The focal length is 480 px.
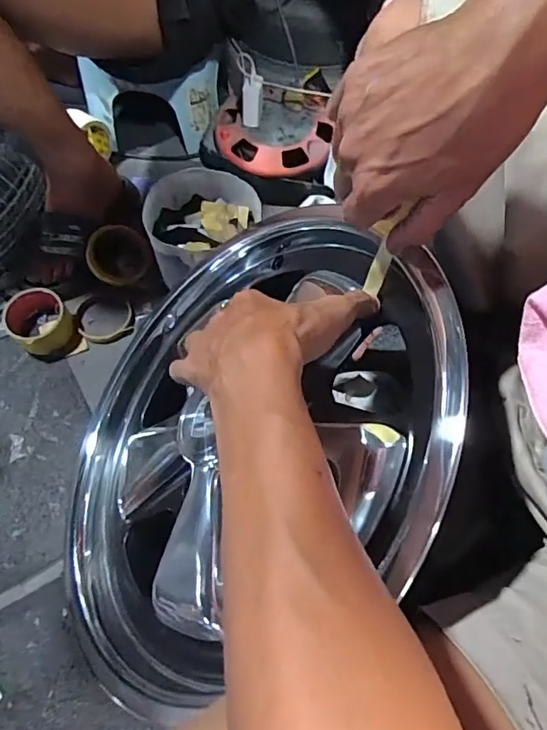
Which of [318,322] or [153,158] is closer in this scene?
[318,322]

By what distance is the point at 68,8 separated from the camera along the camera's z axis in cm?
52.5

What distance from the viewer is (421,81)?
0.764 ft

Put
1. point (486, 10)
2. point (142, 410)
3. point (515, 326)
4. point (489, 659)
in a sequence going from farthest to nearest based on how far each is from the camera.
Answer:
point (142, 410)
point (515, 326)
point (489, 659)
point (486, 10)

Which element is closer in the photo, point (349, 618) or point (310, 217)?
point (349, 618)

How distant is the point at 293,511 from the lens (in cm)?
17.6

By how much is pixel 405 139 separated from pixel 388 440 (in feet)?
0.57

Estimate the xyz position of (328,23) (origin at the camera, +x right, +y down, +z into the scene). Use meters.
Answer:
(0.100, -0.627, 0.886)

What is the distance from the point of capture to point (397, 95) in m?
0.24

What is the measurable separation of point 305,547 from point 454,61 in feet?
0.73

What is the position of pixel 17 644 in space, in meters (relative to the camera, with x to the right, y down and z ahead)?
(-0.285, 0.311, 0.537)

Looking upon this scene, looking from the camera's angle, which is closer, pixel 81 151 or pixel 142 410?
pixel 142 410

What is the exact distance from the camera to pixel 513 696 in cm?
21.5

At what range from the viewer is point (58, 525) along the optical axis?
59.9 cm

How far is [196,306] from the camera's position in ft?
1.70

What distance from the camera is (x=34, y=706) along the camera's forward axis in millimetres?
513

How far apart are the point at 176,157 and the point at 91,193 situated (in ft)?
0.68

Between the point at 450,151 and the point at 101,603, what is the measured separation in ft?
1.43

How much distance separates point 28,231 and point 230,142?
1.152 feet

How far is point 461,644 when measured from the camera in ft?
0.81

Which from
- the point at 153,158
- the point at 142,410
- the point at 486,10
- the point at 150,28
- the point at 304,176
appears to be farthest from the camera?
the point at 153,158

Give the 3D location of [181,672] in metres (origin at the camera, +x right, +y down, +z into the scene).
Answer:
(-0.065, 0.218, 0.343)

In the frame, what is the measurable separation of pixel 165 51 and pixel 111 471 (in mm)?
579
